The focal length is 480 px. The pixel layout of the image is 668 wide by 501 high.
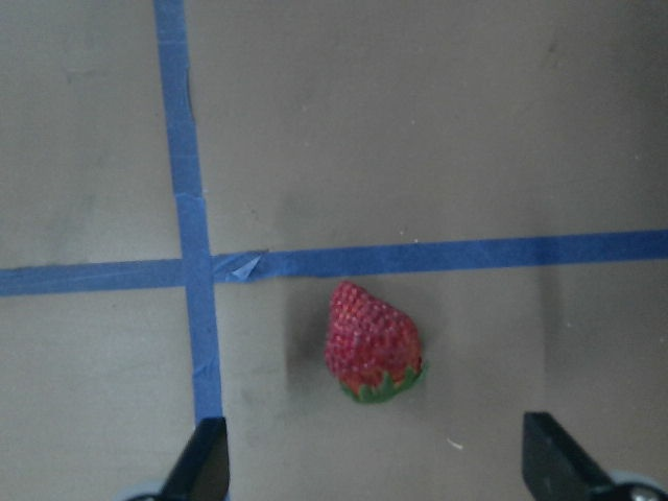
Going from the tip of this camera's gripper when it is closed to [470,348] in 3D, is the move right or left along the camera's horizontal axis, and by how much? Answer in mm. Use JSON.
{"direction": "right", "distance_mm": 35}

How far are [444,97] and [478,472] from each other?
0.437ft

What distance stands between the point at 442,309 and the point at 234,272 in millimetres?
74

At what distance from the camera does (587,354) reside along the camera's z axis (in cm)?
17.0

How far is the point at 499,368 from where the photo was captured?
0.17 meters

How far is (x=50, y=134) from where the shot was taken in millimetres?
166

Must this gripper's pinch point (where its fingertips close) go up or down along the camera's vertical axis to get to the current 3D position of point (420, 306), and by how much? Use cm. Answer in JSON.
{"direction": "up", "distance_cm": 3.9}

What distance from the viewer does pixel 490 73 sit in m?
0.16

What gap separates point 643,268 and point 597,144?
46 millimetres

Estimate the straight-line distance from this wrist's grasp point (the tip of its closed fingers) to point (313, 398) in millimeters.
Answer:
25

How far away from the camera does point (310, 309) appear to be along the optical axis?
17.1cm

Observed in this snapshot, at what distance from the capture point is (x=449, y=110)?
0.529ft

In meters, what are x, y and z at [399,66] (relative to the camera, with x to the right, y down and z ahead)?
(0.021, -0.061, 0.160)

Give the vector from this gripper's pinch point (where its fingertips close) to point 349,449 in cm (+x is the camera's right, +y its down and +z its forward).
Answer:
(-0.7, 1.4, 1.6)

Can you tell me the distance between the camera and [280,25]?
0.524ft

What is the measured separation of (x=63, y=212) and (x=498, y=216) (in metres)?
0.15

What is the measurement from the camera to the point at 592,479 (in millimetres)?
110

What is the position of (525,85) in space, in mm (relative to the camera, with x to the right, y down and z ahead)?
(63, -55, 159)

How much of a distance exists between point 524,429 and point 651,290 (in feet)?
0.23

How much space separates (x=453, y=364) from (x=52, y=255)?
147mm

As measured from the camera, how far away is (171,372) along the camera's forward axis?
17.5 cm

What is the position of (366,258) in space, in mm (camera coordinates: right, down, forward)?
(11, 2, 168)
